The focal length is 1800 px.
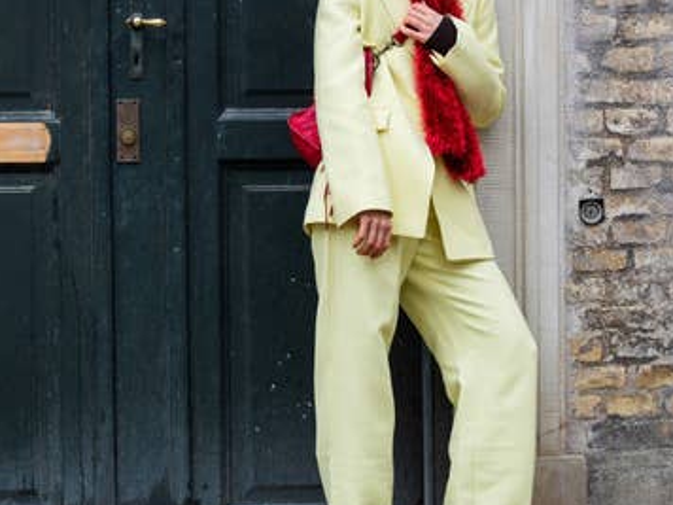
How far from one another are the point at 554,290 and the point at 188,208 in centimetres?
106

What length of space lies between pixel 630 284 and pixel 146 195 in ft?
4.53

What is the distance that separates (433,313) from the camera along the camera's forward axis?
4.75 meters

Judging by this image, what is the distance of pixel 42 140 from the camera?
5037 millimetres

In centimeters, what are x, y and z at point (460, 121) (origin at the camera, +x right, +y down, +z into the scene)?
(32, -34, 463)

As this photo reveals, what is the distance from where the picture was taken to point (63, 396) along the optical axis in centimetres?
511

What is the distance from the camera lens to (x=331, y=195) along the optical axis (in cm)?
450

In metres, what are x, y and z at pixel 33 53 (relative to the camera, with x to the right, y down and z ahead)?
(-0.85, -0.56, 5.06)

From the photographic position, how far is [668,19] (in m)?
4.96

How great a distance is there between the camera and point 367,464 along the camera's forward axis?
463 cm

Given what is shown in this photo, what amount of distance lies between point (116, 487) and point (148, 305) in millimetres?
524

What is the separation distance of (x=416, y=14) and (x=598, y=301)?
40.4 inches

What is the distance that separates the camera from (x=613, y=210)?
196 inches

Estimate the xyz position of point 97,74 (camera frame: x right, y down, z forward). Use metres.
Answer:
(-0.67, -0.50, 5.05)

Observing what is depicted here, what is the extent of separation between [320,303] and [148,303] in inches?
26.2

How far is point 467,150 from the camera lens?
15.2ft

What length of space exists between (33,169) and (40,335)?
0.47 metres

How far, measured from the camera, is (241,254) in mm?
5132
